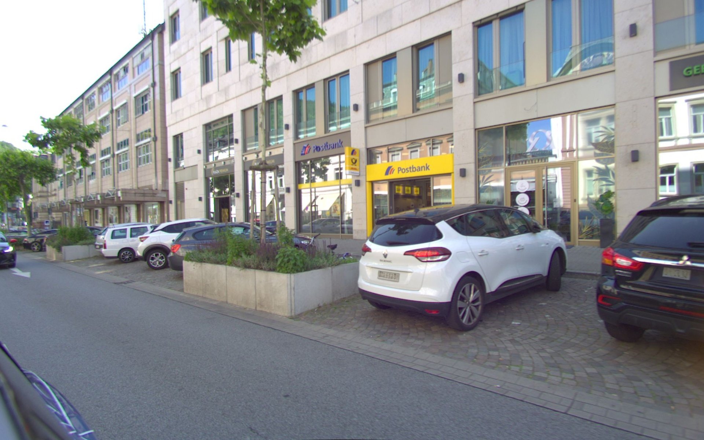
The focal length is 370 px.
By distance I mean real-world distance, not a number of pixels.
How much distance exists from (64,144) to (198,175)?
878 cm

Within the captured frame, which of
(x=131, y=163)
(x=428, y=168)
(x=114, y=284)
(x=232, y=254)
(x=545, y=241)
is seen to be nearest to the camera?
(x=545, y=241)

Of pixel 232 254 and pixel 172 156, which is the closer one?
pixel 232 254

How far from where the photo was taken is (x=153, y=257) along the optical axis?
12283 millimetres

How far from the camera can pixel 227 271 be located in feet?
23.3

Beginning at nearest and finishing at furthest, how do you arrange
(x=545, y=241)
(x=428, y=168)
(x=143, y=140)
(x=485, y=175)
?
(x=545, y=241), (x=485, y=175), (x=428, y=168), (x=143, y=140)

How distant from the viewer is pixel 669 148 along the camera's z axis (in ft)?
31.4

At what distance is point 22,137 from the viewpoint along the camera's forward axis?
17.7m

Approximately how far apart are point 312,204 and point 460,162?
8269 millimetres

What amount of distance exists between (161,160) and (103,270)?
61.2 ft

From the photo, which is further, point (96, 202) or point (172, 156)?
point (96, 202)

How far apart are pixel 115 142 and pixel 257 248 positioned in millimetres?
38756

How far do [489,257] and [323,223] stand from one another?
16709 millimetres

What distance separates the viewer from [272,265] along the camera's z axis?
646 cm

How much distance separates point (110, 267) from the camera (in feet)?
47.2

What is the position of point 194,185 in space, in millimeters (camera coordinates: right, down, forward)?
(-11190, -2382, 26898)

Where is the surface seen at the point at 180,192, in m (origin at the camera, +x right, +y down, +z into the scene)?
(-13.18, -2.02, 28.97)

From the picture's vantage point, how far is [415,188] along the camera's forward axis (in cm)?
2324

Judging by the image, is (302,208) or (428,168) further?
(302,208)

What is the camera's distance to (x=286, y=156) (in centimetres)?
1967

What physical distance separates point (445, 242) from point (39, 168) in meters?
33.1

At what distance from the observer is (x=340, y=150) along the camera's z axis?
17.1 metres

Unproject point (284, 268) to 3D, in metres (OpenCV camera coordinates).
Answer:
(-1.03, 0.80, 6.10)
